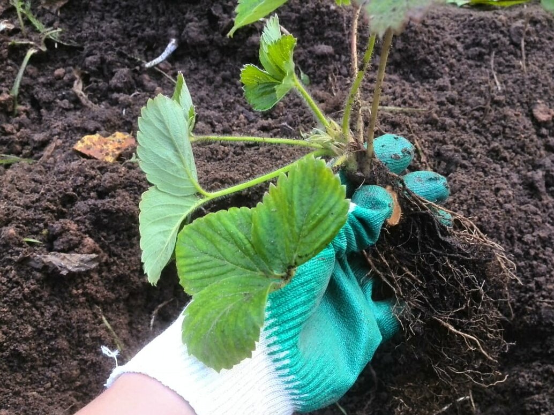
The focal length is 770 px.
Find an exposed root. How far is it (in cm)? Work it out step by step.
Pixel: (443, 295)
Opposite edges: (401, 177), (466, 389)
Size in pixels = sqrt((466 - 401)^2 + (389 - 177)^2) = 222 px
True size ≈ 12.4 cm
Distance = focal length * true size / size in pixels = 770 * 12.4 / 222 = 43.0 cm
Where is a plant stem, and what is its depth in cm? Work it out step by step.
Pixel: (376, 100)
Opposite edges: (364, 174), (389, 28)
Size in pixels = sqrt((389 - 364)^2 + (174 - 28)^2) = 148 px
True size ≈ 7.0 cm
Distance = focal length * true size / size in pixels = 770 * 7.0 / 148 = 36.4 cm
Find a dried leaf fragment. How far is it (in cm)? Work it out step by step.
Pixel: (65, 262)
Opposite edges: (28, 261), (97, 263)
Size in pixels = sqrt((97 - 28)^2 + (263 - 261)^2) = 69 px
True size ≈ 3.7 cm
Distance = focal length * true size / size in pixels = 770 * 3.7 / 69 = 41.3 cm
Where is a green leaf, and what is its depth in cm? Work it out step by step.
Pixel: (253, 258)
Opposite edges: (186, 343), (327, 167)
Size in pixels = sqrt((327 - 186)^2 + (343 - 167)^2) = 226 px
True size ≈ 9.3 cm
Distance = focal length * true size / size in pixels = 770 * 9.3 / 226 = 31.7 cm
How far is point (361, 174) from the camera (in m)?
0.407
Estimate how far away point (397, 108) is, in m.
0.482
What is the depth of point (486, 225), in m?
0.450
